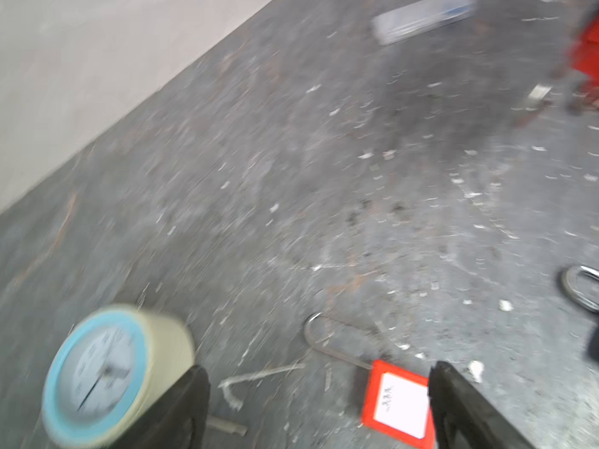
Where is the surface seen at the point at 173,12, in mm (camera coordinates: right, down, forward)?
(-182, -290, 429)

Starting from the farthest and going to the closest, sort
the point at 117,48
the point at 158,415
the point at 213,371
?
1. the point at 117,48
2. the point at 213,371
3. the point at 158,415

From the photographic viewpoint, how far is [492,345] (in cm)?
20.1

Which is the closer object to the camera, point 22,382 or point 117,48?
point 22,382

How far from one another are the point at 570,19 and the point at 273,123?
388 millimetres

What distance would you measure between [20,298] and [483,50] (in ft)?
1.928

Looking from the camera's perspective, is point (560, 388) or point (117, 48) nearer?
point (560, 388)

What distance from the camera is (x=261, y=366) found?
0.768 feet

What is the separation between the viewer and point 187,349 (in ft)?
0.799

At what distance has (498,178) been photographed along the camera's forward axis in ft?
0.844

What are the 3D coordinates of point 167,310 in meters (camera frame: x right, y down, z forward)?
(-0.121, 0.075, 0.276)

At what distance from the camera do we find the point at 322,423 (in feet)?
0.676

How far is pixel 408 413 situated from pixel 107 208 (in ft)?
1.200

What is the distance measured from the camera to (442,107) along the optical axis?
1.018 ft

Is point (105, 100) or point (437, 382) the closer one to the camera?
point (437, 382)

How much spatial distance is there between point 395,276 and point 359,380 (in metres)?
0.082

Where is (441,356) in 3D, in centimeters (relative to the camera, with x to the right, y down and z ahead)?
(10.6, 9.1, 20.6)

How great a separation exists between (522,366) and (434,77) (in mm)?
296

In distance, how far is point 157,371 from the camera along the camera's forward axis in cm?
20.5

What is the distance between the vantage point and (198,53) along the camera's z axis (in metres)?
0.464

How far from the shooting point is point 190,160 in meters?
0.360

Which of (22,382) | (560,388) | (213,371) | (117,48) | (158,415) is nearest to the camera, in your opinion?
(158,415)

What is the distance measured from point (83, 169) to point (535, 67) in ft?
1.865
